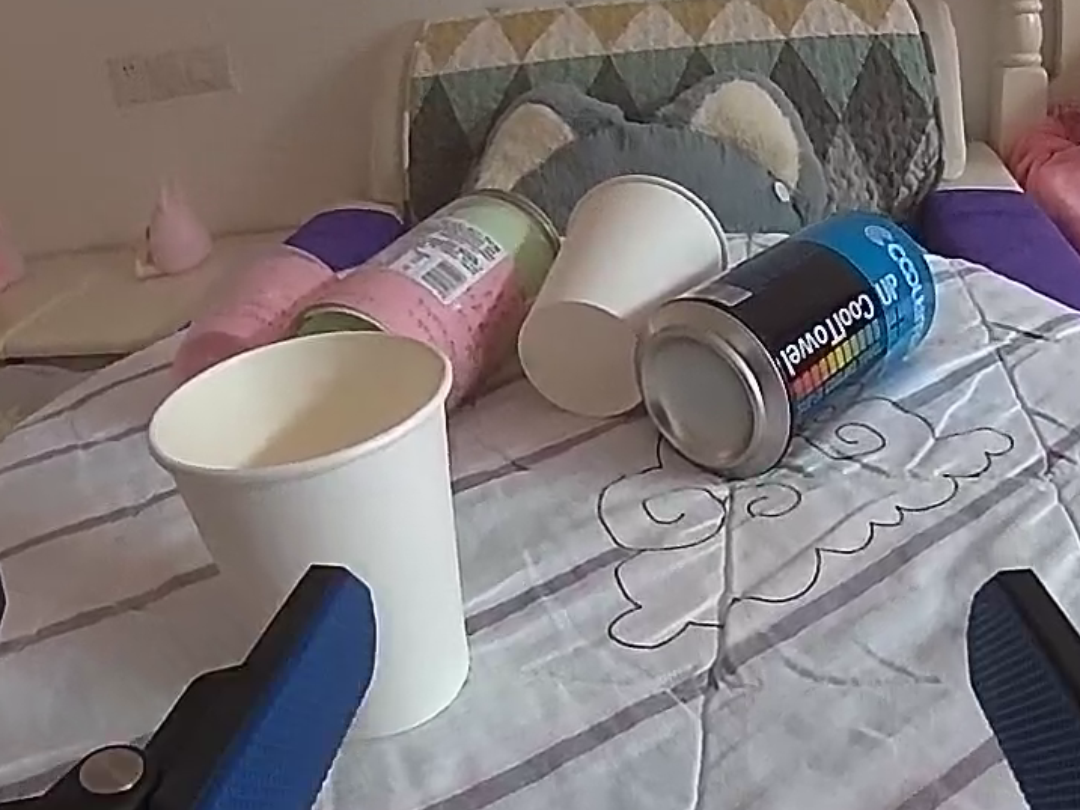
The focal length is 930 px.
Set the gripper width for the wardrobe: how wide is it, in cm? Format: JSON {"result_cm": null}
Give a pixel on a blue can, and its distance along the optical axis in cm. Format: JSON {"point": [788, 342], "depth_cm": 29}
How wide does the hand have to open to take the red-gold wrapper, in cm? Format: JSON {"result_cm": null}
